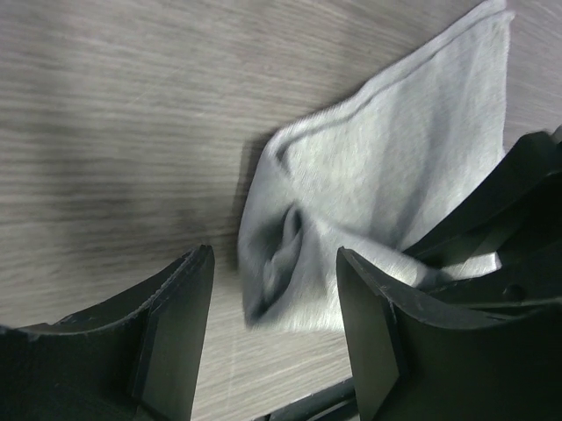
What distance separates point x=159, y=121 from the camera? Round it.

Roughly 13 centimetres.

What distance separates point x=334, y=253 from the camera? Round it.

Roughly 17 centimetres.

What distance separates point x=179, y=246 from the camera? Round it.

Roughly 15 centimetres.

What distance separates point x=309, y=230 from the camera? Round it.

Roughly 17 centimetres.

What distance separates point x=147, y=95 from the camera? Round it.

Roughly 12 centimetres.

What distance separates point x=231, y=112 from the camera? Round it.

Roughly 14 centimetres.

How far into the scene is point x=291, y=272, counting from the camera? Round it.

Close to 17 centimetres.

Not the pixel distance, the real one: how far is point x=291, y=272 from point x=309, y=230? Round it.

Straight line: 2 centimetres.

